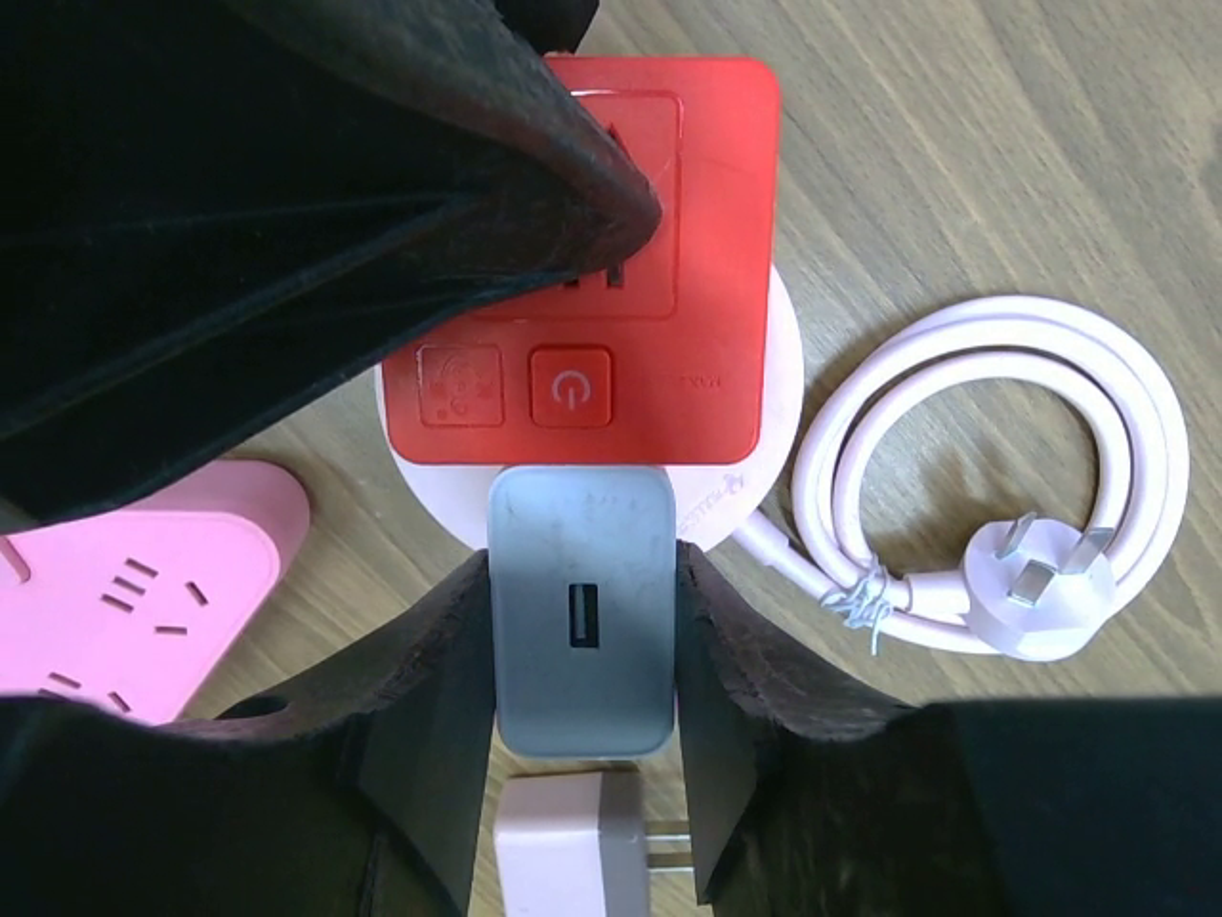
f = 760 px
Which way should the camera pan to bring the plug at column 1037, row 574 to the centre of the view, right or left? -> Right
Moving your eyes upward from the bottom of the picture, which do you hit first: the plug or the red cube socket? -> The plug
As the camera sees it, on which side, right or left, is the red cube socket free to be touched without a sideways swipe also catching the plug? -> Left
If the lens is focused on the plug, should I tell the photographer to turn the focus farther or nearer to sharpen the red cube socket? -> Nearer
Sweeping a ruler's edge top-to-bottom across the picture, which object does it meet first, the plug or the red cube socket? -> The red cube socket
